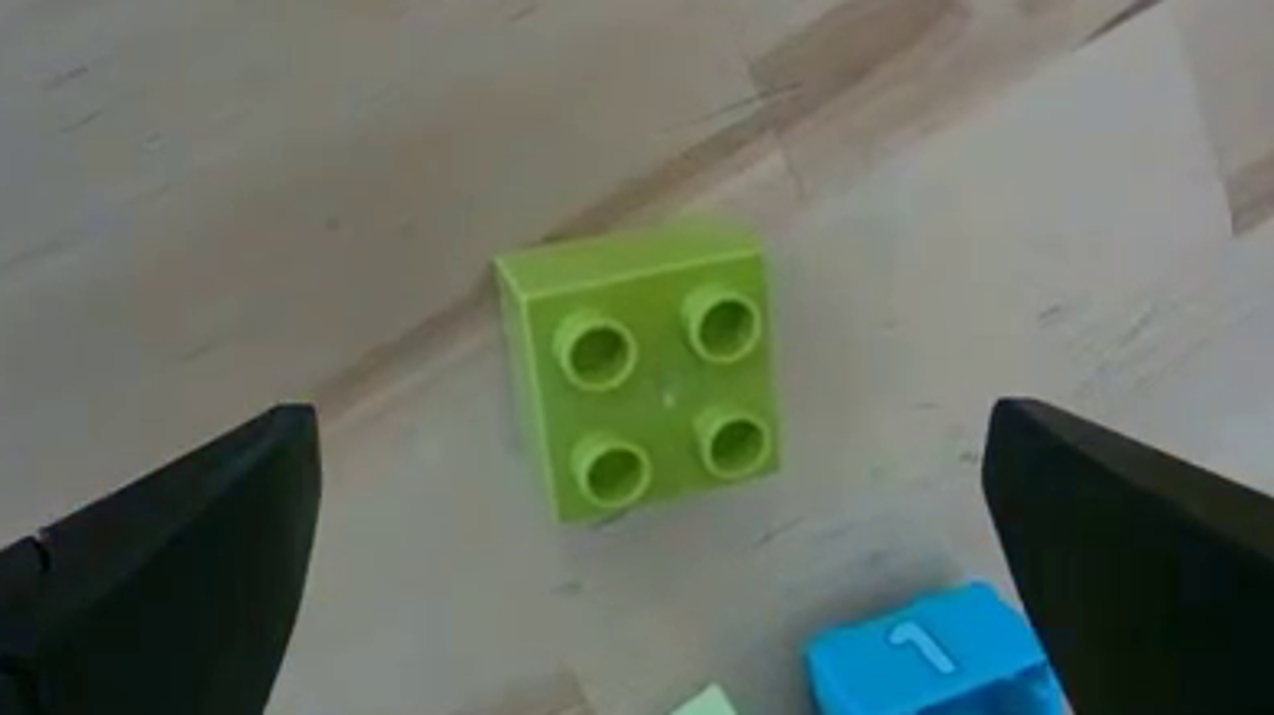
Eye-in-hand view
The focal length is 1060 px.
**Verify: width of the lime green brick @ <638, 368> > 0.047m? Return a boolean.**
false

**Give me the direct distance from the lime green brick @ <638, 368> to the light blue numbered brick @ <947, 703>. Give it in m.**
0.076m

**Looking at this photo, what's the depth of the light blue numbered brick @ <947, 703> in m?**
0.156m

